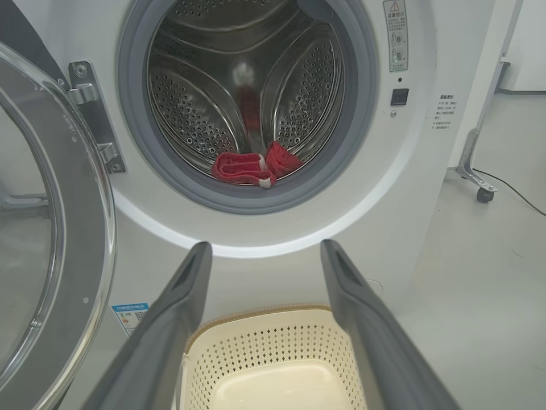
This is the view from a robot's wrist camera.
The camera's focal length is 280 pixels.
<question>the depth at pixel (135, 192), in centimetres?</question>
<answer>37.6 centimetres</answer>
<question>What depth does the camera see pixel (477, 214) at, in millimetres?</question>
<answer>914 millimetres</answer>
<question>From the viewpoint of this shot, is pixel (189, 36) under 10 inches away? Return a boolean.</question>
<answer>false</answer>
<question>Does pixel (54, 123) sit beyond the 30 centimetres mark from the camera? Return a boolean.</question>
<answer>false</answer>
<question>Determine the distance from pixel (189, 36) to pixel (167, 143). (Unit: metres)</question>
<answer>0.350 metres</answer>
